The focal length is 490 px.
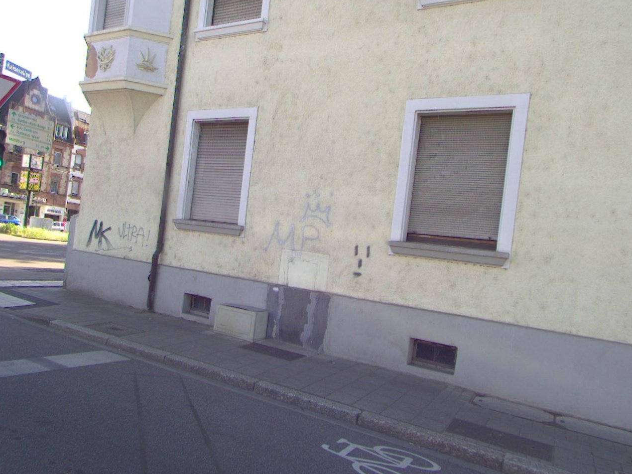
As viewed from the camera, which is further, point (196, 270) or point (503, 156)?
point (196, 270)

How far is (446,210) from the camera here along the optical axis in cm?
683

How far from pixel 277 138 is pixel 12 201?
199 feet

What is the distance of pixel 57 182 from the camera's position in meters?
62.6

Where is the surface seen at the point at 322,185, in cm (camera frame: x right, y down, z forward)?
(8, -75, 750)

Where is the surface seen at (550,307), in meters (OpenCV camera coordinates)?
(2.75, 0.82, 6.07)

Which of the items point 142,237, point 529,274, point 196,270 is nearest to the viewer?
point 529,274

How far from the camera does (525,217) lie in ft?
20.6

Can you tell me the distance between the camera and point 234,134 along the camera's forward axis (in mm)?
8553

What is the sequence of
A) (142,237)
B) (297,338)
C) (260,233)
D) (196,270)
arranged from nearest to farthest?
(297,338)
(260,233)
(196,270)
(142,237)

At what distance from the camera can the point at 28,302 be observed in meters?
8.38

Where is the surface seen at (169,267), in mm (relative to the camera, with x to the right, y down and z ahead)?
(-2656, 530, 8703)

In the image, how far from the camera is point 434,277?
6.69 metres

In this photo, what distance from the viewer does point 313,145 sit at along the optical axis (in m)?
7.62

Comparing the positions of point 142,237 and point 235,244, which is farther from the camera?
point 142,237

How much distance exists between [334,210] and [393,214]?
0.89 m

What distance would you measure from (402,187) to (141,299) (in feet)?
17.0

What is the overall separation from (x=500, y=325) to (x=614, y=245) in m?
1.50

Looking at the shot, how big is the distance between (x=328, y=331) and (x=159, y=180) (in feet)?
14.2

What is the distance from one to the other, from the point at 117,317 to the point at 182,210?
214 cm

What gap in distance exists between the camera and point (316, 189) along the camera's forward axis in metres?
7.54

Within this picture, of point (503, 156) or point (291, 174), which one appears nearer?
point (503, 156)

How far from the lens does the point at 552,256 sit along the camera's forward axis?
240 inches
